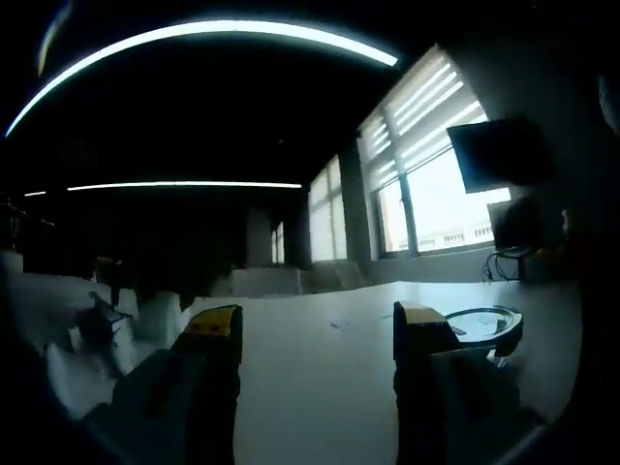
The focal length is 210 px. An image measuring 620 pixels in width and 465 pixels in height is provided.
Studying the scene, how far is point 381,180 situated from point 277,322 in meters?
2.133

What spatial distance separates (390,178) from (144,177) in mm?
4322

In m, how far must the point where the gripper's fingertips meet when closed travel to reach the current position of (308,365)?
0.269

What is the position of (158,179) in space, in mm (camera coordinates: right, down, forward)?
(-3146, -825, 3115)

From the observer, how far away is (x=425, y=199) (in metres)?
1.714

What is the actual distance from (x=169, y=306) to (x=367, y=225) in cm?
238.8

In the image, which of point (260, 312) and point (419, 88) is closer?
point (260, 312)

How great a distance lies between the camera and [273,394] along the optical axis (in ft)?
0.664

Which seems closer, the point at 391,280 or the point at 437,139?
the point at 437,139

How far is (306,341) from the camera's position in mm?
419

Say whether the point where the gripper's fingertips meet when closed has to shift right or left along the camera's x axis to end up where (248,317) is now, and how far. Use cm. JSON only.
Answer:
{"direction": "left", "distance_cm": 23.1}

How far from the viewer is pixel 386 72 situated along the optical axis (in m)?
1.811

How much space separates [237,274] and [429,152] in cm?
185.4

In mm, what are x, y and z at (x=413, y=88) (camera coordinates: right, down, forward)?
(1012, -1394, 1650)

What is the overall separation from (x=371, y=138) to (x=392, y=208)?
3.353ft

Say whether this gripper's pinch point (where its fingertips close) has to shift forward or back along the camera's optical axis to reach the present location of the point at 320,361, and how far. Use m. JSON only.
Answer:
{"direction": "forward", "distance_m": 0.188}

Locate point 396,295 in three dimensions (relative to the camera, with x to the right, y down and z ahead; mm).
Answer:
(365, 341, 845)

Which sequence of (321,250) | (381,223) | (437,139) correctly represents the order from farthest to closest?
(321,250) > (381,223) > (437,139)

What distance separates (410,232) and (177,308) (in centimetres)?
199.6

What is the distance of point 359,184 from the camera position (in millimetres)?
2698

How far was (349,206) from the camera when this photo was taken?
9.774 feet

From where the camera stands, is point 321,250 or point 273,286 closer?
point 273,286

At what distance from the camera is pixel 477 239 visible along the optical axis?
1181 mm

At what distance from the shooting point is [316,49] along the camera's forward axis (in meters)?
1.506

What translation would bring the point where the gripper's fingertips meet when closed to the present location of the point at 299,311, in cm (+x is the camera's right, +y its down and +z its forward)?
(-6.2, 28.9, 59.5)

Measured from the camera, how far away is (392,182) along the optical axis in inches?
84.56

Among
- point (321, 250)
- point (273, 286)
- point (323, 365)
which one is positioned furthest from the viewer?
point (321, 250)
